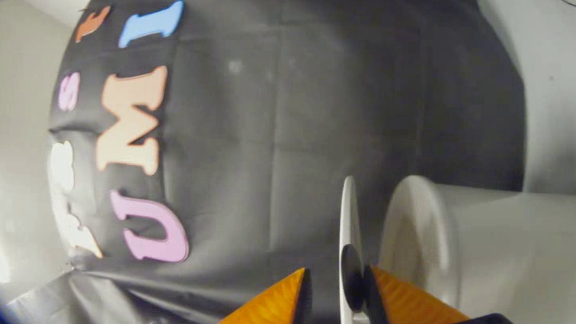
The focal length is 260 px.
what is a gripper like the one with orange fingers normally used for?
grabbing and holding things
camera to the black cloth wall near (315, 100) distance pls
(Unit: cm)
about 59.2cm
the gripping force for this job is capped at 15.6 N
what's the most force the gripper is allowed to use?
15.6 N
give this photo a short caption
robot gripper by a white cylinder and colorful letters
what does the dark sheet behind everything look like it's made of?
it looks like a black fabric or soft plastic sheet.
